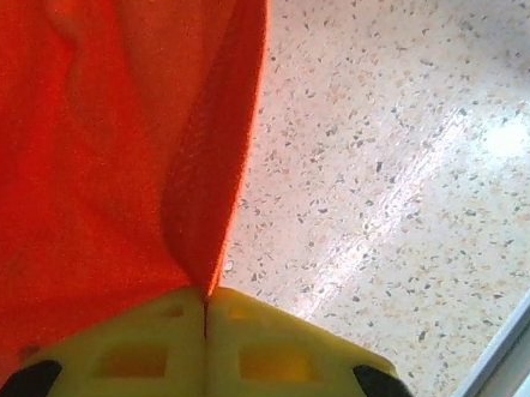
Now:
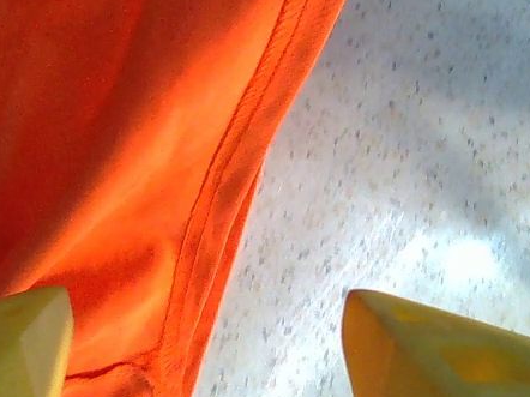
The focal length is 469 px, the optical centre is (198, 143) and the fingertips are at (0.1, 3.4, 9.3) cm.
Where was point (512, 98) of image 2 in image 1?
out of view
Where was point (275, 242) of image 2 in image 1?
[300, 122]
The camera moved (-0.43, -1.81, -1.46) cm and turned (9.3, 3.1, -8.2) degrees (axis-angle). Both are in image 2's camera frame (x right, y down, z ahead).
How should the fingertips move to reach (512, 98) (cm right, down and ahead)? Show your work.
In image 1: out of view, so can't triangulate
Estimated depth ~ 25.8 cm
Right of the camera ~ 17.5 cm
Down from the camera ~ -2.5 cm
From the fingertips = (right, down, depth) - fingertips = (17.5, -2.5, 25.8) - (0.1, 3.4, 9.3) = (17.4, -5.9, 16.5) cm
Is that point where the fingertips would close? no
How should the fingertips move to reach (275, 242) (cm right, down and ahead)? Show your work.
In image 1: (300, 122)
Lens distortion: small
Corrected for the turn = (300, 122) rotated by (-9.3, -3.1, 8.2) degrees = (271, 211)
Parallax in y = 211 - 242 = -31 px
Pixels from centre = 211 - 143 = 68 px
Depth = (focal length * move down - pixels from centre * move ahead) / parallax = (469 * (-1.81) - 68 * (-1.46)) / (-31) = (-848.89 - (-99.28)) / (-31) = -749.61 / (-31) = 24.2 cm
Right of the camera = (x - centre x) * depth / focal length = (275 - 198) * 24.2 / 469 = 4.0 cm
Down from the camera = (y - centre y) * depth / focal length = (242 - 143) * 24.2 / 469 = 5.1 cm
From the fingertips = (right, down, depth) - fingertips = (4.0, 5.1, 24.2) - (0.1, 3.4, 9.3) = (3.9, 1.7, 14.9) cm
Is that point where the fingertips would close? no
